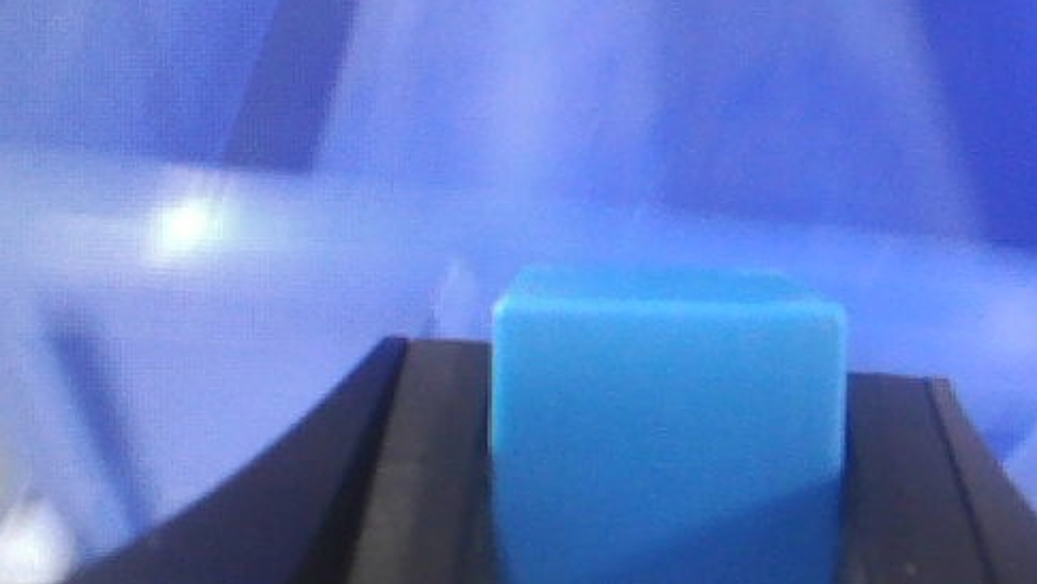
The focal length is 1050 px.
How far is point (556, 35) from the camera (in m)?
0.501
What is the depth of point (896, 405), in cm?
10.7
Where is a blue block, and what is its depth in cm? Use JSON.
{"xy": [670, 398], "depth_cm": 9.8}
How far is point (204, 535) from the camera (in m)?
0.077
